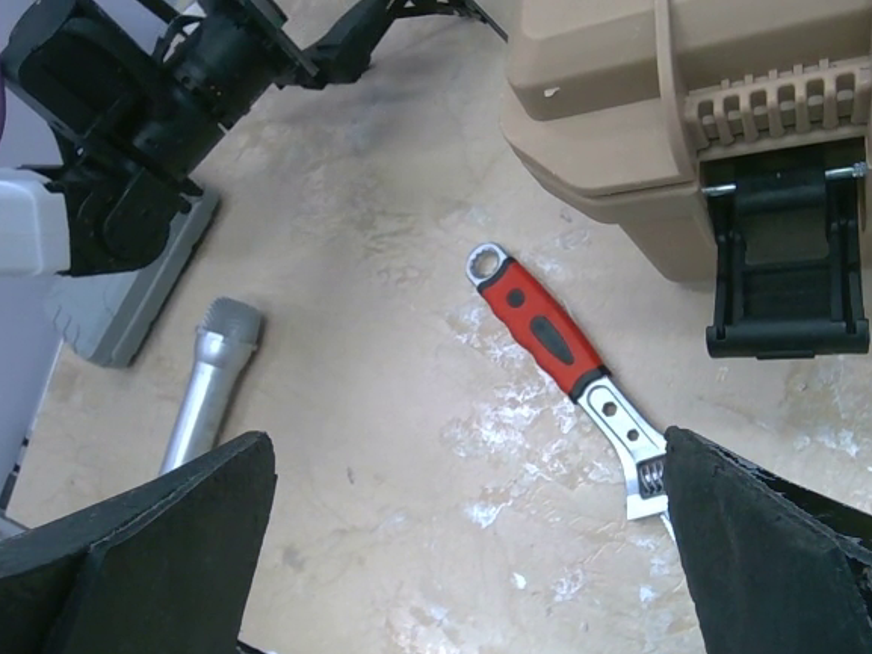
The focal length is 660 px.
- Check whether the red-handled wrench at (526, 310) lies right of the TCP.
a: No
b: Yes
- b
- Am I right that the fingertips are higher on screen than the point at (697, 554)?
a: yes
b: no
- a
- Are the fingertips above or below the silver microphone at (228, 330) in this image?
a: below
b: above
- a
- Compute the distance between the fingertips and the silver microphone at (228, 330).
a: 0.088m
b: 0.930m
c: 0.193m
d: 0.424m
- d
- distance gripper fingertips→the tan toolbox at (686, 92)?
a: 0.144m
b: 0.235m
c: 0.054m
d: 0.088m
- a
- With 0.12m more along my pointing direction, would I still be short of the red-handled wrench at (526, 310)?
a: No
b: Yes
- b
